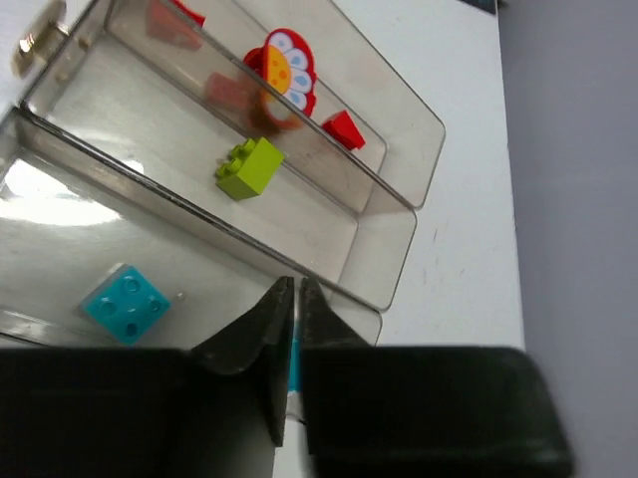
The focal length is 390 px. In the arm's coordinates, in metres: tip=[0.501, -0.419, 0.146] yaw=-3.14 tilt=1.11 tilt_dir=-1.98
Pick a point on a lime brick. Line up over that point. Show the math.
Lime brick: at (250, 167)
Going straight down, the gripper lands at: (181, 281)
Offset right in the image ≈ 0.026 m
Offset up in the image ≈ 0.068 m
Image right, in the arm's axes = (cos(yaw), sin(yaw)) = (cos(-3.14), sin(-3.14)) = (-1.000, -0.002)
Image up, in the arm's axes = (-sin(yaw), cos(yaw)) = (0.002, -1.000)
Move = offset right * image right + offset up * image up = 0.026 * (-1.000, -0.002) + 0.068 * (0.002, -1.000) = (-0.026, -0.068) m
Goal = tip + move = (0.501, -0.419) + (-0.026, -0.068) = (0.475, -0.487) m
Length of the move = sqrt((-0.026)^2 + (-0.068)^2) = 0.073 m
Lined up already (within 0.02 m)? 0.073 >= 0.02, so no
